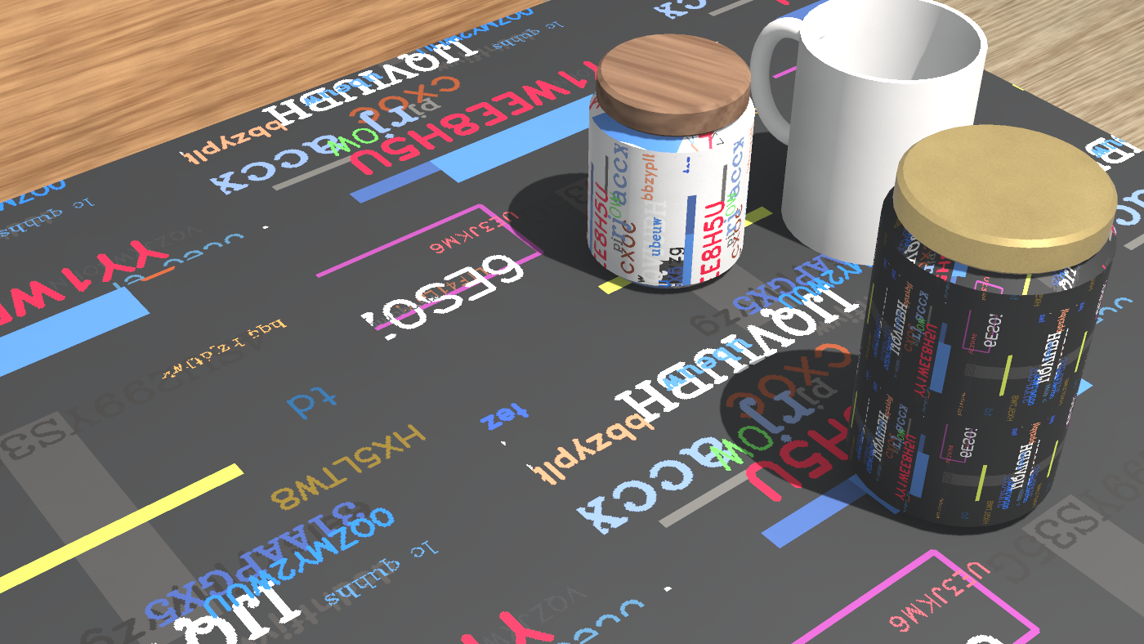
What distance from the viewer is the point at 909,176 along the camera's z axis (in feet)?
1.93

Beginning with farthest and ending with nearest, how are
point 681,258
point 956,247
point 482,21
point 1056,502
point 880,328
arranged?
point 482,21 → point 681,258 → point 1056,502 → point 880,328 → point 956,247

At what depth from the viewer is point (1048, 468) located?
638 millimetres

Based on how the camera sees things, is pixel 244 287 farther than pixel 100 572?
Yes

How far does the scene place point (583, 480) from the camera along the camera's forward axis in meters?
0.67

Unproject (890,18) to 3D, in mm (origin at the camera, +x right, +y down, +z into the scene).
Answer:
(155, -148, 791)

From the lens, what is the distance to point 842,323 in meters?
0.75

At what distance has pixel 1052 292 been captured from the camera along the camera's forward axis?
0.57m

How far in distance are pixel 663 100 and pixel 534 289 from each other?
0.379 feet

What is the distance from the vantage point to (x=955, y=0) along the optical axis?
297.7 cm

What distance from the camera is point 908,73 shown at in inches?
31.75

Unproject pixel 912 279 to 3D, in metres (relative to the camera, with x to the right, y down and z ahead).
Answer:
(0.123, -0.015, 0.585)

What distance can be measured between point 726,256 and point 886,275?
0.553ft

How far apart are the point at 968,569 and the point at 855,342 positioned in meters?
0.14

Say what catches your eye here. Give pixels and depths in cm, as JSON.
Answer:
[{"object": "mug", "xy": [862, 111], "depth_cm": 73.3}]

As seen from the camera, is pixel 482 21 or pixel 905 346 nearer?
pixel 905 346

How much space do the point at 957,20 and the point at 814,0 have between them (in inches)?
9.13

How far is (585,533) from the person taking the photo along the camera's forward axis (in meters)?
0.64
